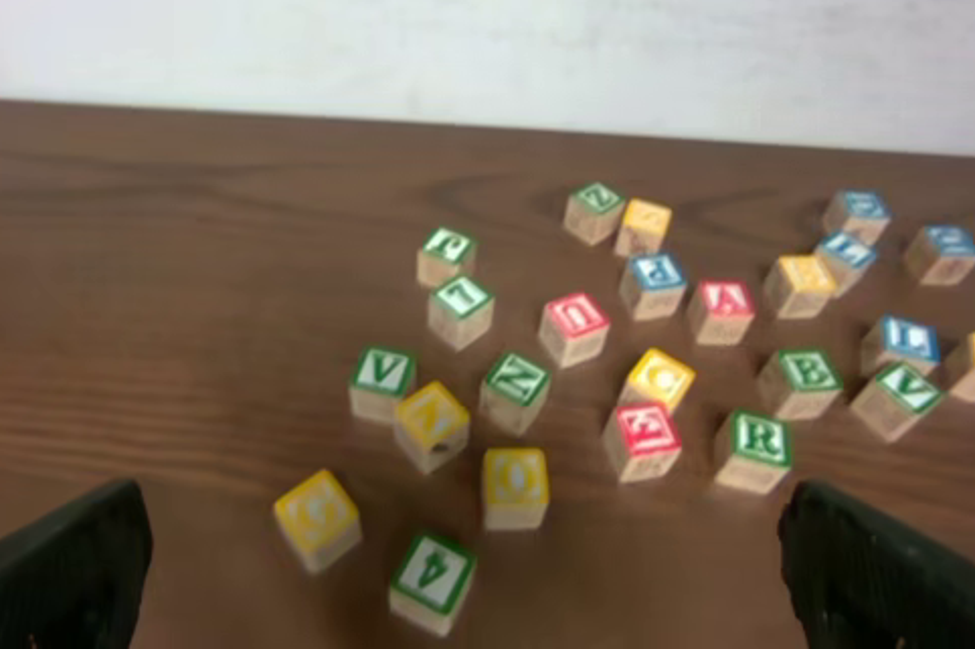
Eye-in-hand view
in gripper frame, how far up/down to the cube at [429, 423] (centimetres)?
down: 14.4 centimetres
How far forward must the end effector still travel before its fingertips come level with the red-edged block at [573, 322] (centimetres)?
27.5 centimetres
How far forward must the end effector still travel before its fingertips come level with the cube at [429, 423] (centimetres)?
20.6 centimetres
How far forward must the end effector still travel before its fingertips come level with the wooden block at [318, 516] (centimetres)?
15.8 centimetres
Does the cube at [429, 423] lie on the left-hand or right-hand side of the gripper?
left
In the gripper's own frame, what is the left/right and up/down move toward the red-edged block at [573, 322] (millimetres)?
right: 68 millimetres and down: 122 millimetres
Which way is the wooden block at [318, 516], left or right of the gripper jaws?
left
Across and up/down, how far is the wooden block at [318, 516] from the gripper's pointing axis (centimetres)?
left: 6.6 centimetres and down: 16.0 centimetres
